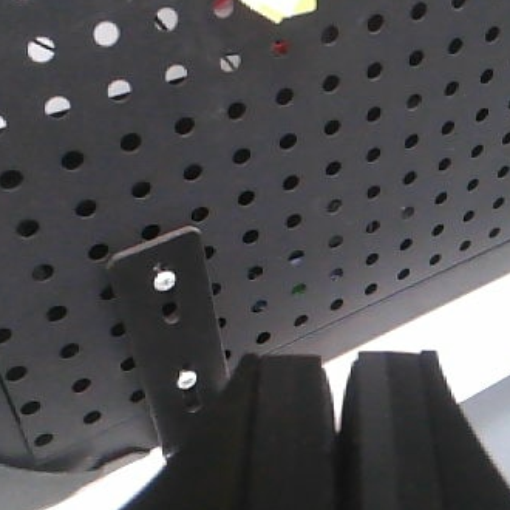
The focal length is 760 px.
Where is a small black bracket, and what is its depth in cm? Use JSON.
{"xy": [161, 283], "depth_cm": 23.5}
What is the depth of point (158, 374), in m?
0.26
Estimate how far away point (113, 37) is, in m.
0.19
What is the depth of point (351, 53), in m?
0.23
